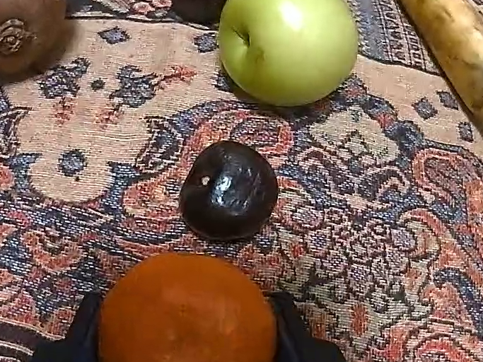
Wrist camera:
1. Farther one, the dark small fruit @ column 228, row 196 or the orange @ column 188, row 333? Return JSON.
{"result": "dark small fruit"}
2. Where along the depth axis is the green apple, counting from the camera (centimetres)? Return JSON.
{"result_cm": 12.6}
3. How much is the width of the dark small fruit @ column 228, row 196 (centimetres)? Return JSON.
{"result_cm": 2.7}
